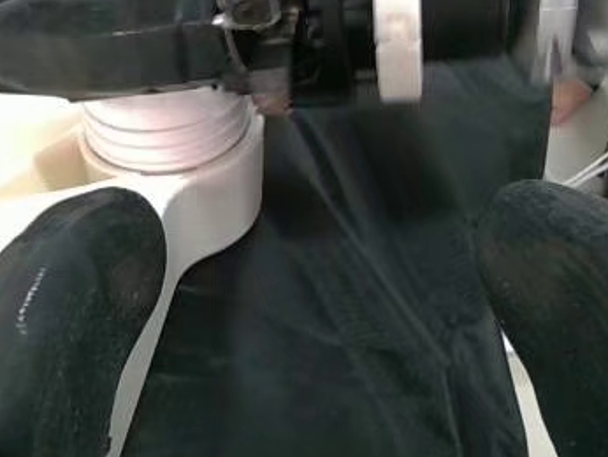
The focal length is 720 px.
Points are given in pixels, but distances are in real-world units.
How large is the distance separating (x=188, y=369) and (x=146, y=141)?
0.186ft

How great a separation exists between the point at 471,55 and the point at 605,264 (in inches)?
3.76

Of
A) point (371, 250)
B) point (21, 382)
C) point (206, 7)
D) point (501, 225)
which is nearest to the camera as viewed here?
point (21, 382)

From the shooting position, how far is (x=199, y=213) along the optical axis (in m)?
0.184

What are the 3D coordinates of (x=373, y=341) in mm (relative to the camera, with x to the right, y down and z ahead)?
(17, 28, 180)

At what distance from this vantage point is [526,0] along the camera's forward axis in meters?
0.147

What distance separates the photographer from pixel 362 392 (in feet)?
0.566

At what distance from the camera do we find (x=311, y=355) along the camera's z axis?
0.589ft

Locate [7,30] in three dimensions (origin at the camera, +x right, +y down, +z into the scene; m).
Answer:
(-0.066, -0.044, 0.153)

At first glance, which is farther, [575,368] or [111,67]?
[111,67]

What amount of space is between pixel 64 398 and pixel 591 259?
5.4 cm

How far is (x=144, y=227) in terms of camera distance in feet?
0.313

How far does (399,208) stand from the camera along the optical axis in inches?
8.07

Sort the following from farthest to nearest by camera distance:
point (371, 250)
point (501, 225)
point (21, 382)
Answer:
point (371, 250) → point (501, 225) → point (21, 382)

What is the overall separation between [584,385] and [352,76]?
102mm

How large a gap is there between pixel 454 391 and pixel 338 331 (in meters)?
0.031

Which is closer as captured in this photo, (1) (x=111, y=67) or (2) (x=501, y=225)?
(2) (x=501, y=225)

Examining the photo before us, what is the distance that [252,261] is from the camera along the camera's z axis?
0.197m

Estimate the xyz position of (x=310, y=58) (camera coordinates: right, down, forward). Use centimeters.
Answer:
(0.1, -3.7, 15.6)

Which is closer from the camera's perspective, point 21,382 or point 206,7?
point 21,382

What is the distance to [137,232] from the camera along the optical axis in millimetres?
92

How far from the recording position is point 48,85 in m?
0.154

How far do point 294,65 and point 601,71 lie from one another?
0.064m
